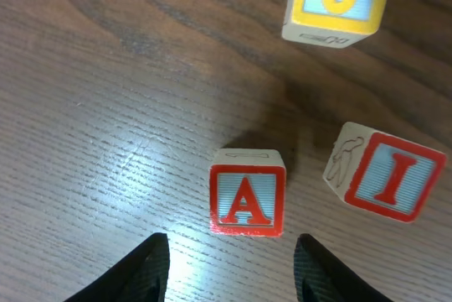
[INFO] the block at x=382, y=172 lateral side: right
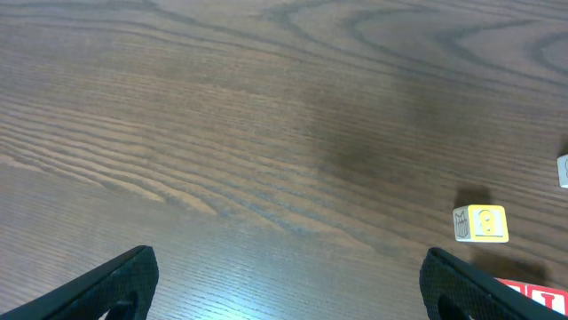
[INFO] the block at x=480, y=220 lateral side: right
